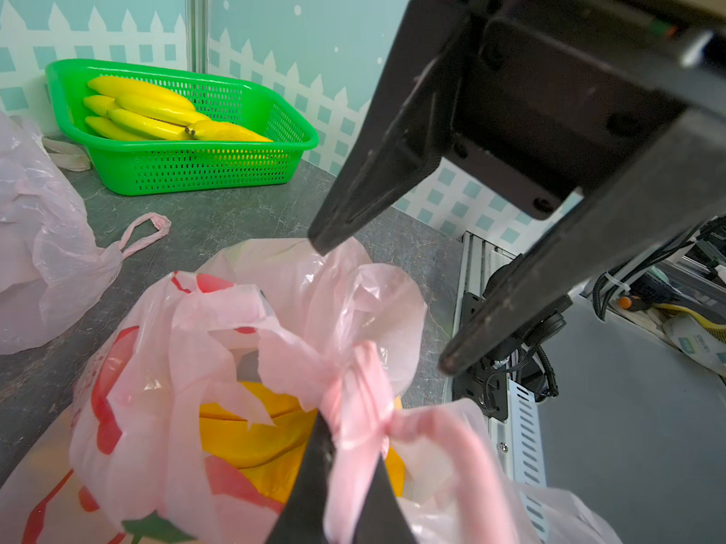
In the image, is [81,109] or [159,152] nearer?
[159,152]

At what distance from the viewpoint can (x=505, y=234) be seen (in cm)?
69.1

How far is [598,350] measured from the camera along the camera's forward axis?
1.867 ft

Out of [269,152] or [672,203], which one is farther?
[269,152]

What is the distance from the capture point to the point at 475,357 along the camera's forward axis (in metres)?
0.099

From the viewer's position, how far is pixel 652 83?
7.9 cm

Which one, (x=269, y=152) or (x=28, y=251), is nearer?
(x=28, y=251)

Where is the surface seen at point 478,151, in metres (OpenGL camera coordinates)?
(0.049, 0.049, -0.133)

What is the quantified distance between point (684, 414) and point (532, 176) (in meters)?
0.651

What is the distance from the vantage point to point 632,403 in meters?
0.505

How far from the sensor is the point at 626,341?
2.044 feet

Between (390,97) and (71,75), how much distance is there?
0.622 metres

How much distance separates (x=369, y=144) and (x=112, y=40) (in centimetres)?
73.6

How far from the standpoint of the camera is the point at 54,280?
243mm

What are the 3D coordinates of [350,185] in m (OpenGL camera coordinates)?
(-0.004, 0.028, -0.102)

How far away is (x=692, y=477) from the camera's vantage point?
446mm

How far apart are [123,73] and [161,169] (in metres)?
0.236

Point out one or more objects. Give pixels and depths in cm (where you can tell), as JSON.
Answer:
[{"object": "yellow banana", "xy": [250, 434]}, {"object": "knot", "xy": [354, 391], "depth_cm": 9.2}]
